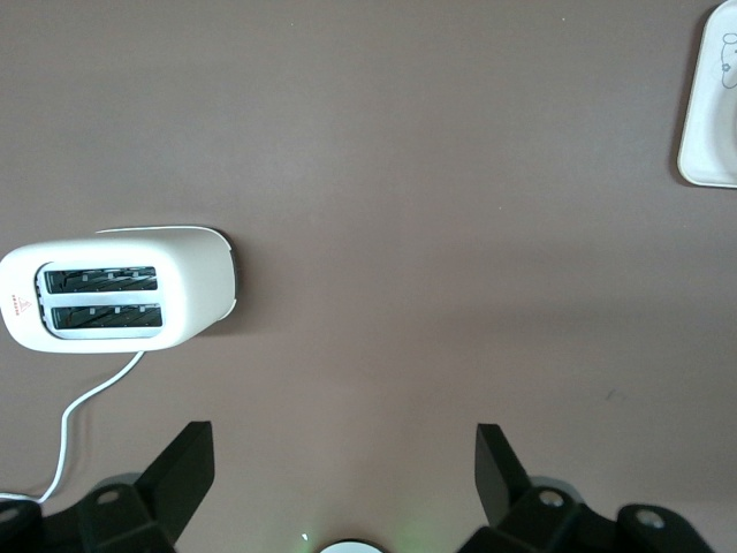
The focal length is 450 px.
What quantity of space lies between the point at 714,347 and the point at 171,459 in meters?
0.735

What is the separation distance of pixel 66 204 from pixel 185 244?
0.251 m

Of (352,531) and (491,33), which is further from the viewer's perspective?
(352,531)

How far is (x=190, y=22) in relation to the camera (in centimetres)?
58.0

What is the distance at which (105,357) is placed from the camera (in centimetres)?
67.2

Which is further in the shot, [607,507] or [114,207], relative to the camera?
[607,507]

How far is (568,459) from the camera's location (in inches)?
26.20

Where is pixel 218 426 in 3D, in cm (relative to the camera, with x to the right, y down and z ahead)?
(-23.7, 22.4, 68.5)

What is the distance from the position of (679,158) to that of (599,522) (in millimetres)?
622

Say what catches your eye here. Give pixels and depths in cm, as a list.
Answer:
- tray [707,104]: 56.0 cm
- white toaster [115,294]: 50.4 cm

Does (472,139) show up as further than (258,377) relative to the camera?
No

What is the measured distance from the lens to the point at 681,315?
61.8 centimetres

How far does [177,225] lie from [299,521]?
0.496 m

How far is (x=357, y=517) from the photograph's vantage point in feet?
2.300

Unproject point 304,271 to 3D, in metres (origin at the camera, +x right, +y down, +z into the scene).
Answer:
(-0.096, -0.014, 0.633)

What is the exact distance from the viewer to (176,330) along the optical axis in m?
0.499

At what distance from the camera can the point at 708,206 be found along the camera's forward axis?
0.590 metres

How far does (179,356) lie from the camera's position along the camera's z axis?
26.28 inches
